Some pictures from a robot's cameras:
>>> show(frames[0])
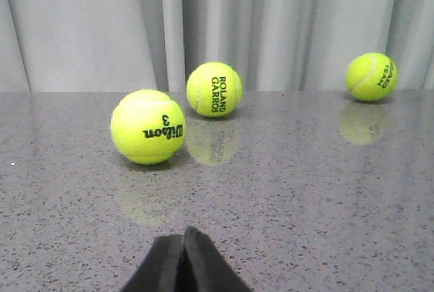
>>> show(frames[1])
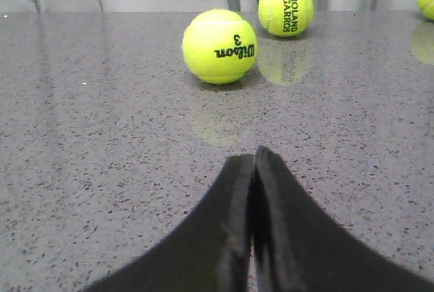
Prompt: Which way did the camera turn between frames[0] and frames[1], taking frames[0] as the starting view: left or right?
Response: Left.

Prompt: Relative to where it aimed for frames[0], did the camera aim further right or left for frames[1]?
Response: Left.

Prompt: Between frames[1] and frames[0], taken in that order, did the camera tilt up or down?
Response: Up.

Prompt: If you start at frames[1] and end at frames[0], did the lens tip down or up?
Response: Up.

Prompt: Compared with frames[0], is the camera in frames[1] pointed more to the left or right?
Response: Left.

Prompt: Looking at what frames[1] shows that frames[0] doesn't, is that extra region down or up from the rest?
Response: Down.

